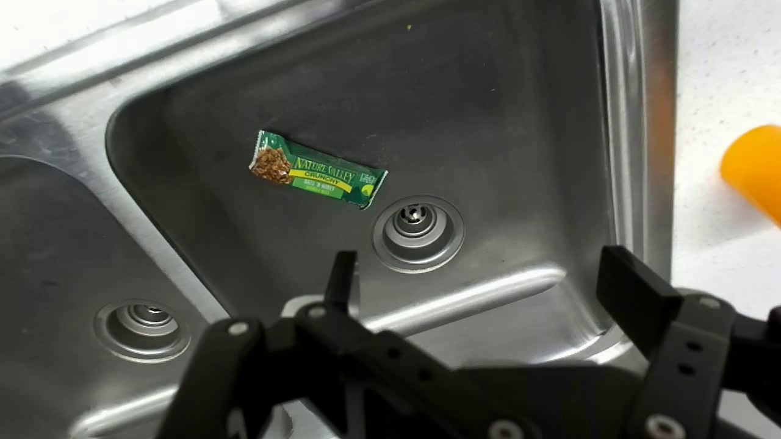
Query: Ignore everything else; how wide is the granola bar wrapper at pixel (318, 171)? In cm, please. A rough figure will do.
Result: Approximately 4 cm.
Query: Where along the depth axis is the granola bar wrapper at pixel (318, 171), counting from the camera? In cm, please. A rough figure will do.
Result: The depth is 45 cm.
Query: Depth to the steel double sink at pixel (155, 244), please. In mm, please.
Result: Approximately 356 mm.
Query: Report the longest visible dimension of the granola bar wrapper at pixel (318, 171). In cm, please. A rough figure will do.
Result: It's about 13 cm long.
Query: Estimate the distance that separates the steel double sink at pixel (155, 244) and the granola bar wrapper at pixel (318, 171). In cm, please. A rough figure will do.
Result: Straight line: 16 cm.
